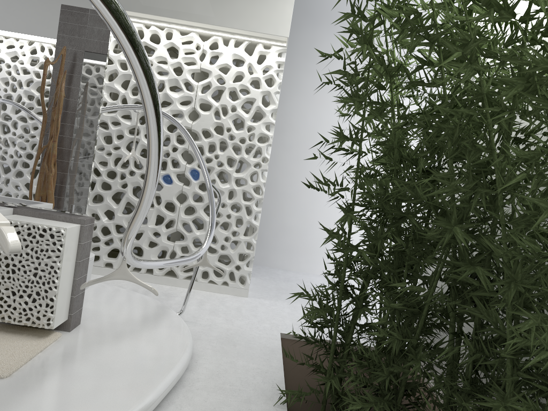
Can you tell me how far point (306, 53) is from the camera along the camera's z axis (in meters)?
8.00

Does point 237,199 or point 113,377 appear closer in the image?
point 113,377

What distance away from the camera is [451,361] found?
2367mm

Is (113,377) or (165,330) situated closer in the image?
(113,377)

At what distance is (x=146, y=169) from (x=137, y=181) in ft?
13.4

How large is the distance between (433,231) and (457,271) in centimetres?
24

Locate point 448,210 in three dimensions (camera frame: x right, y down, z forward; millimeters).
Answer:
(866, 23, 2360)

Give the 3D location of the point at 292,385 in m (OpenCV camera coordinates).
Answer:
(0.15, 1.40, 3.68)

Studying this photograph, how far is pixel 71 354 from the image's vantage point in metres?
3.15

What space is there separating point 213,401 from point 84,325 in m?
1.28

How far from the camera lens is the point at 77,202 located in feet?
11.8

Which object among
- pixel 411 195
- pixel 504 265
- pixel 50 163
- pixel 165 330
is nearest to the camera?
pixel 504 265

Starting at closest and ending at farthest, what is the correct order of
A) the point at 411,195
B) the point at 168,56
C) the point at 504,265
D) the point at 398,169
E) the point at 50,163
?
1. the point at 504,265
2. the point at 411,195
3. the point at 398,169
4. the point at 50,163
5. the point at 168,56

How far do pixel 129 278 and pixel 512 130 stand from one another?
2.07 metres

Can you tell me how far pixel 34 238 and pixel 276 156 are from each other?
5064mm

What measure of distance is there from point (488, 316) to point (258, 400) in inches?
69.0

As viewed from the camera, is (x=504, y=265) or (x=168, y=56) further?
(x=168, y=56)

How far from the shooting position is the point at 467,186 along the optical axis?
2.05m

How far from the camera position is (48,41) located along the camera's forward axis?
352 centimetres

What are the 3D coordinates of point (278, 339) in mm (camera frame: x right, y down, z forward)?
(38, 1283, 4541)

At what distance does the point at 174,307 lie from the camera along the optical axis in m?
5.02

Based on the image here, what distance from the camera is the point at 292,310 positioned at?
568 centimetres

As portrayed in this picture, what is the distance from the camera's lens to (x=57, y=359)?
9.97 feet
